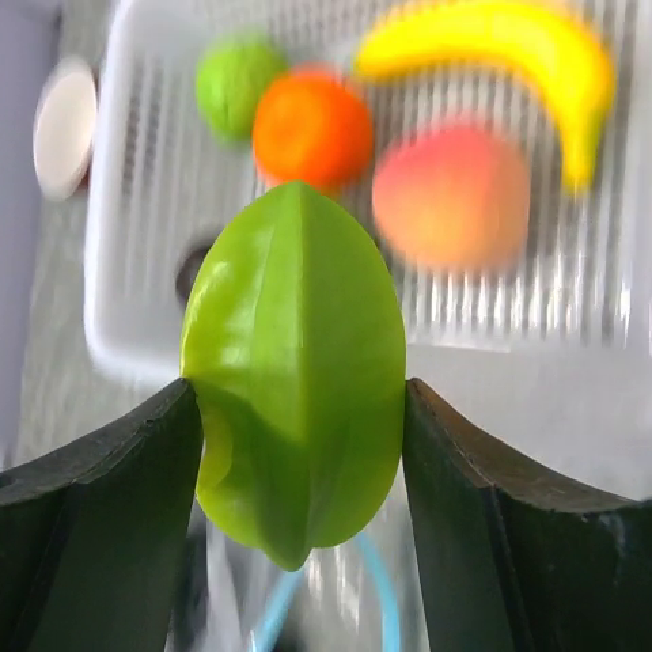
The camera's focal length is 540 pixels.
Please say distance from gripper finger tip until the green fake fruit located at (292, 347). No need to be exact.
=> The green fake fruit located at (292, 347) is 0.04 m away.
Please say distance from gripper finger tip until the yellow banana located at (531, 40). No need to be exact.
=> The yellow banana located at (531, 40) is 0.21 m away.
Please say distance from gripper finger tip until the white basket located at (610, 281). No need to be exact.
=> The white basket located at (610, 281) is 0.19 m away.
